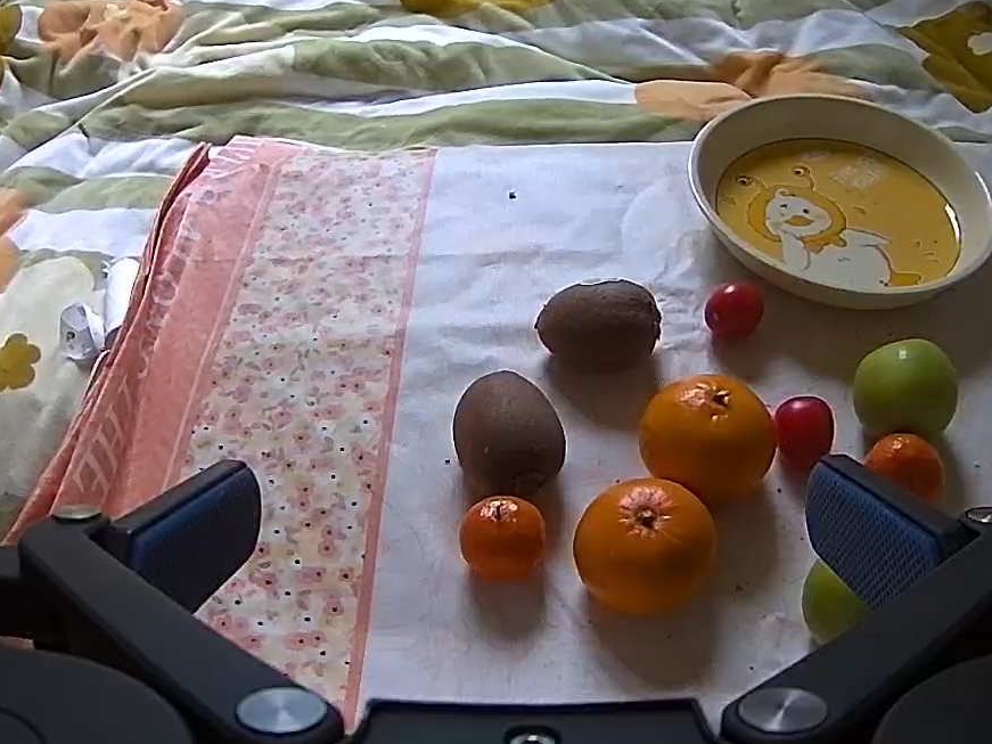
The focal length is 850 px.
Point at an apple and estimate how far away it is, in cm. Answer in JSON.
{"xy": [902, 379], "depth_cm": 37.6}
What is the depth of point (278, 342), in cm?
46.8
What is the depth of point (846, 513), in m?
0.124
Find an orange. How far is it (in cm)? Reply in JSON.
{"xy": [644, 545], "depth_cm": 32.6}
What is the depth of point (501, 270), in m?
0.506
